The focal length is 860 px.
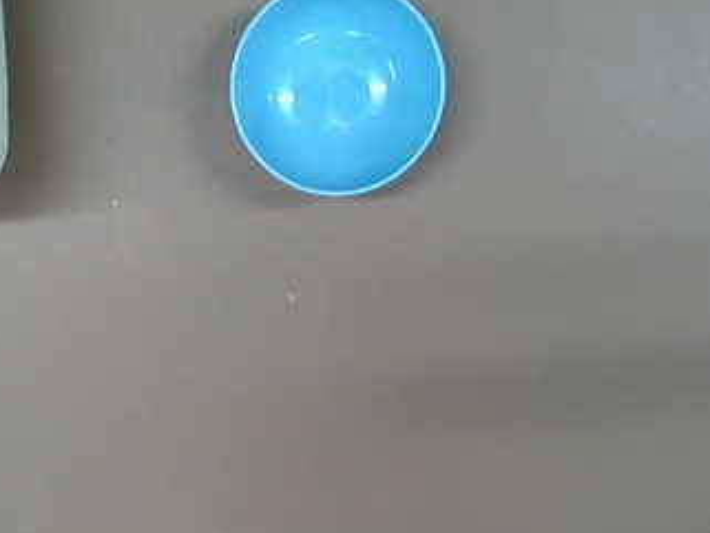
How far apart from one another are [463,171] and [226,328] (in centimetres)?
19.9

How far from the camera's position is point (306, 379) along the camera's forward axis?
61.6 centimetres

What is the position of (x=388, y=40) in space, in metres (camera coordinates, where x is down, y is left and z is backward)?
(-0.145, -0.020, -0.570)

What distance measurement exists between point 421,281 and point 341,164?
10.4cm

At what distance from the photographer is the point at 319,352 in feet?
2.019

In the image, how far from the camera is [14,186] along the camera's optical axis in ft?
1.910

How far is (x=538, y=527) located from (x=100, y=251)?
0.379 m

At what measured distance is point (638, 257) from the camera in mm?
631

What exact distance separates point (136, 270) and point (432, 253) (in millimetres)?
210

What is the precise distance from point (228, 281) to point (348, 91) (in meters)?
0.154

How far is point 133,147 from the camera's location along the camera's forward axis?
1.933 feet

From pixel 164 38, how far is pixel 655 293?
38.7 cm

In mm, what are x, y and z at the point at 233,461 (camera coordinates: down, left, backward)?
(143, 90, -616)

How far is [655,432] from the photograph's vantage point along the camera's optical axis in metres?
0.644

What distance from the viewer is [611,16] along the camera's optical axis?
24.12 inches

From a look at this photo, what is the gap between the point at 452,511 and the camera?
0.636 m

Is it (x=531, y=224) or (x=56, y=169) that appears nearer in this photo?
(x=56, y=169)

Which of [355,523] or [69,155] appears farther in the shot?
[355,523]

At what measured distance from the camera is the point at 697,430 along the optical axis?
64.7 cm

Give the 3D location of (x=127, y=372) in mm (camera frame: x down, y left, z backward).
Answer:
(77, 165, -602)

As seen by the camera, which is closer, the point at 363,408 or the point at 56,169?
the point at 56,169
